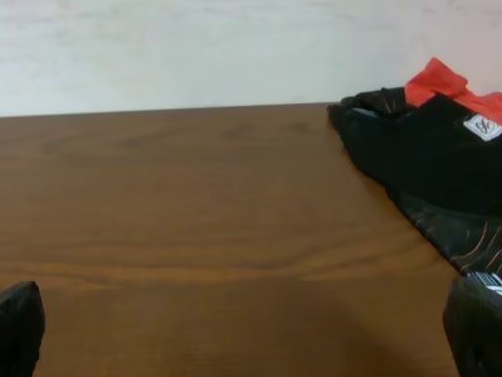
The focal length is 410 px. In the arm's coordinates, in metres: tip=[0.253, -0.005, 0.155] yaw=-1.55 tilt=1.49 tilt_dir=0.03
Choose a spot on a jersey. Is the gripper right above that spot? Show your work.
Jersey: at (496, 191)
Going straight down, the gripper lands: below the picture
Gap right in the picture ≈ 0.231 m
Gap up in the picture ≈ 0.260 m
Picture right, in the arm's axes = (cos(yaw), sin(yaw)) = (cos(-1.55), sin(-1.55)) = (0.021, -1.000)
Picture up, in the arm's axes = (-sin(yaw), cos(yaw)) = (1.000, 0.021)
Move = gap right × picture right + gap up × picture up = 0.231 × (0.021, -1.000) + 0.260 × (1.000, 0.021) = (0.265, -0.226) m
Target = tip + move = (0.253, -0.005) + (0.265, -0.226) = (0.518, -0.231) m
Distance to move = √(0.265² + (-0.226)²) = 0.348 m
Lined up (within 0.02 m)? 0.348 ≥ 0.02, so no
